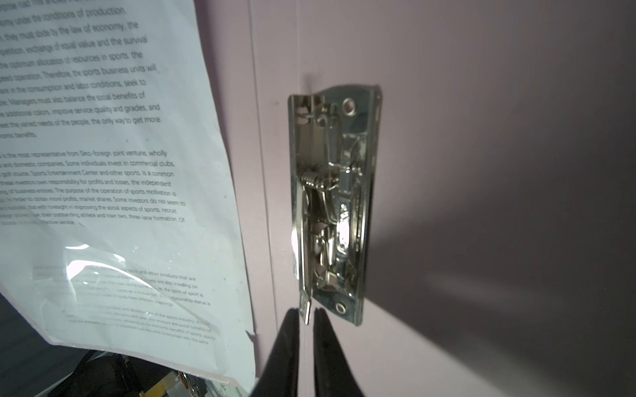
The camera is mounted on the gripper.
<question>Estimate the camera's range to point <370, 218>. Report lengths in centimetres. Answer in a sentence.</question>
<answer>From where the picture was taken, point <370, 218> is about 8.3 cm away.</answer>
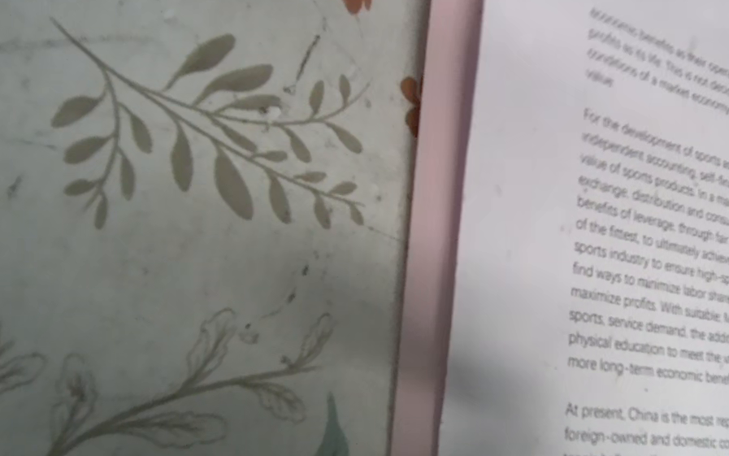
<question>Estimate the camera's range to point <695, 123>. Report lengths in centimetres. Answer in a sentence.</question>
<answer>From where the picture was taken, point <695, 123> is about 15.7 cm away.</answer>
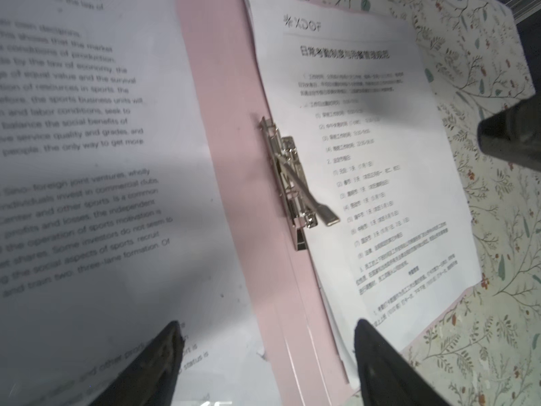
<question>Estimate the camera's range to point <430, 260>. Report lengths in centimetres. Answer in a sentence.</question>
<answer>From where the picture was taken, point <430, 260> is about 23.4 cm away.</answer>
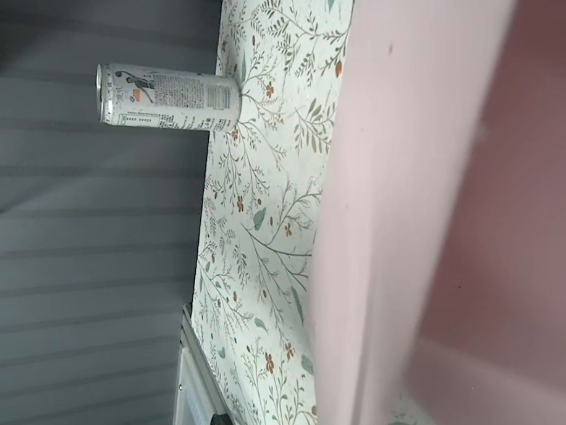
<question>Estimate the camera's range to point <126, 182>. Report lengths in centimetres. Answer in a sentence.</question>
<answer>From where the picture was taken, point <126, 182> is about 57.1 cm away.</answer>
